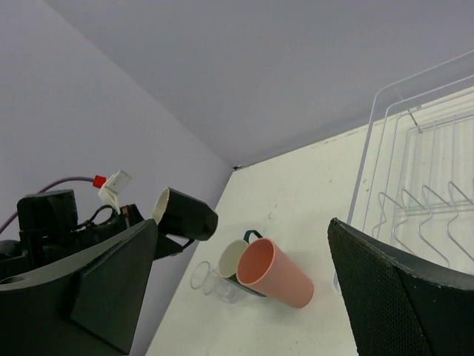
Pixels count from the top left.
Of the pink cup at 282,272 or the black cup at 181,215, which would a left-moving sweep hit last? the black cup
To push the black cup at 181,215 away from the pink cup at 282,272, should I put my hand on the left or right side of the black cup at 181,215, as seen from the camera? right
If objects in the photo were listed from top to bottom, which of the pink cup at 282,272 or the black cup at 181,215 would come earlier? the black cup
